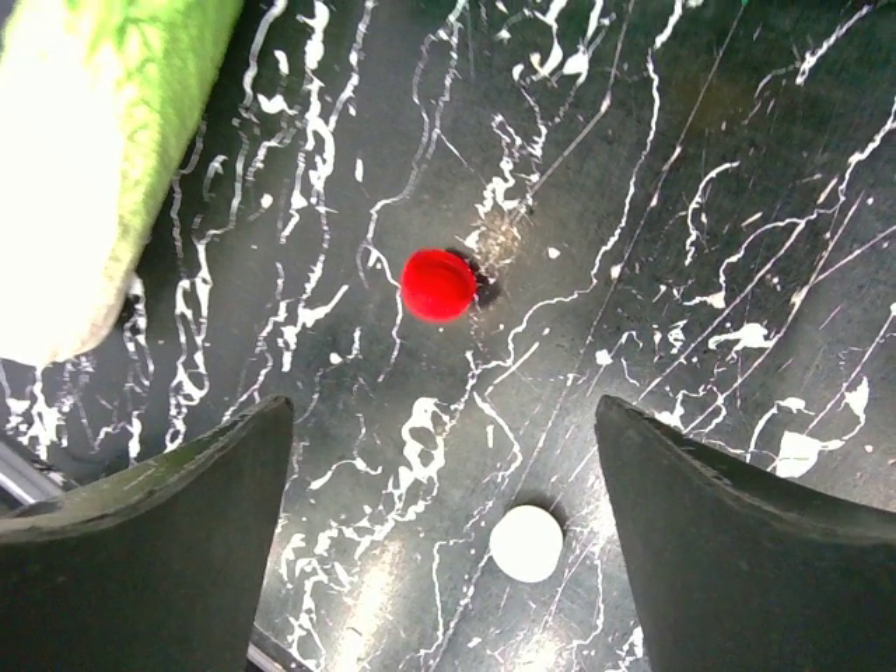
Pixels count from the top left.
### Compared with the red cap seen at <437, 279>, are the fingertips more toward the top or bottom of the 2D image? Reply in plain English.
The fingertips are nearer the bottom of the 2D image than the red cap seen at <437, 279>.

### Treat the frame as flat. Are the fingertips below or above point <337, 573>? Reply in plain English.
In the frame, the fingertips are above point <337, 573>.

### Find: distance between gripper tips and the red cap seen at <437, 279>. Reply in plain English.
roughly 9 centimeters

